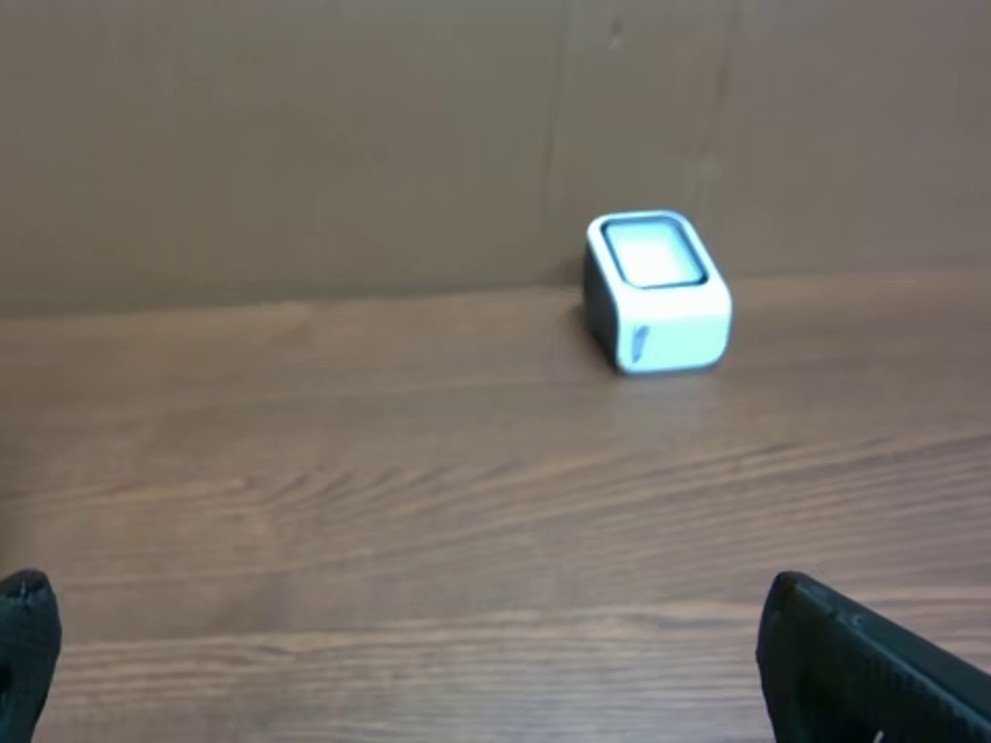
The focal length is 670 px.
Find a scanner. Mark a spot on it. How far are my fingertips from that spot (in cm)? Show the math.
Where the fingertips would meet: pixel (390, 611), depth ≈ 9.5 cm
Scanner: pixel (657, 294), depth ≈ 51.6 cm
Ahead = object depth - fingertip depth = 51.6 - 9.5 = 42.1 cm
Right of the fingertips ≈ 20.1 cm
Down from the fingertips ≈ -9.6 cm
Total distance = √(ahead² + right² + down²) = √(42.1² + 20.1² + (-9.6)²) = 47.6 cm
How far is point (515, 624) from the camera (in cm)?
35.0
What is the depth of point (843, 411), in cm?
48.8
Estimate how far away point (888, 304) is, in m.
0.616
